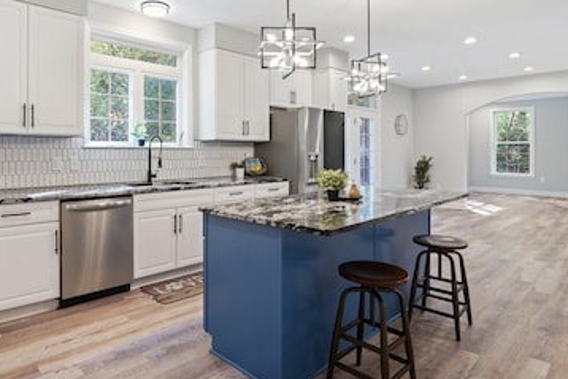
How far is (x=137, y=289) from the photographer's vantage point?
3.52 metres

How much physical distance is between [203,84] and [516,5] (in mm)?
3378

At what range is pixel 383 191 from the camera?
366 cm

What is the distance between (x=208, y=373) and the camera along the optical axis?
2336 mm

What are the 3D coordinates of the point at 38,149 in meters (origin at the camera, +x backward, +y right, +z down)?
(-3.24, -2.22, -0.36)

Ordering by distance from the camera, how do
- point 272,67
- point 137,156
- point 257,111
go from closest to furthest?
point 272,67, point 137,156, point 257,111

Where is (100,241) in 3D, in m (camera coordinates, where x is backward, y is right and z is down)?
(-3.12, -1.53, 0.43)

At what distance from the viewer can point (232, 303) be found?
2388mm

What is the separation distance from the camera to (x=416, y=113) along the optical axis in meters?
10.3

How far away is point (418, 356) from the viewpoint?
9.07 feet

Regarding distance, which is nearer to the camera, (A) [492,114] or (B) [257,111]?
(B) [257,111]

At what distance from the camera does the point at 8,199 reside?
2.57 meters

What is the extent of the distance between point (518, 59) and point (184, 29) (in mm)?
5579

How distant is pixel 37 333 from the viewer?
8.52 feet

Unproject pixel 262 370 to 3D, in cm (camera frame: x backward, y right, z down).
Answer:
(-227, -15, 96)

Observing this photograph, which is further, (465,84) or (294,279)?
(465,84)

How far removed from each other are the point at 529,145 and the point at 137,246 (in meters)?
11.1

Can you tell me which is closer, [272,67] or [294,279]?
[294,279]

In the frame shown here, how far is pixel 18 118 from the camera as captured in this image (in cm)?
283

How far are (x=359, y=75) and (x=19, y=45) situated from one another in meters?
2.79

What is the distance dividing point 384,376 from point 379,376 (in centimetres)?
44

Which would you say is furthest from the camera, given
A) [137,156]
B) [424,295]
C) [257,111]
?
[257,111]

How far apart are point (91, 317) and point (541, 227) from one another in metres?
6.92
